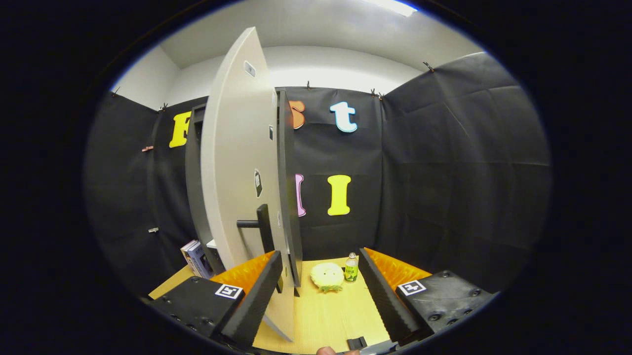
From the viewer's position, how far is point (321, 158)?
1.084m

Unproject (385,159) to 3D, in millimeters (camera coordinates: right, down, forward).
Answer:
(504, -218, 1150)

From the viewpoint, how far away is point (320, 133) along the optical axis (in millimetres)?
1070

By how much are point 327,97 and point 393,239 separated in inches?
52.23

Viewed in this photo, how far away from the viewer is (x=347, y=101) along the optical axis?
3.615ft

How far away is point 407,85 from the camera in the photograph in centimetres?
77.6

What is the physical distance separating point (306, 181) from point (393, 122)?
80.7 cm

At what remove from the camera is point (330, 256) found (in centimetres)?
115.0

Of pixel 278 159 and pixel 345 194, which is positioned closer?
pixel 278 159

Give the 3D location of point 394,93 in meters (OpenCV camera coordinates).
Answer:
(0.564, -0.785, 0.946)

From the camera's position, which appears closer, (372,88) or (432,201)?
(432,201)

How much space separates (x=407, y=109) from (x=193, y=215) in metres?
1.321

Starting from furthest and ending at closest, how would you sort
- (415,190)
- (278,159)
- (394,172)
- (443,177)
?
(394,172) → (415,190) → (443,177) → (278,159)

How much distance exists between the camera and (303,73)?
1.056m

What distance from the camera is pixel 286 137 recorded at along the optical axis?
48.9 centimetres

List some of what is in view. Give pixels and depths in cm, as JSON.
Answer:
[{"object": "bottle", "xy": [351, 267], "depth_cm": 64.9}, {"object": "plush toy", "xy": [327, 276], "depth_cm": 63.8}]

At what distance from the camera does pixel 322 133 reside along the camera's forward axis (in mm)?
1073

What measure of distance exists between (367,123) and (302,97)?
53.9 cm
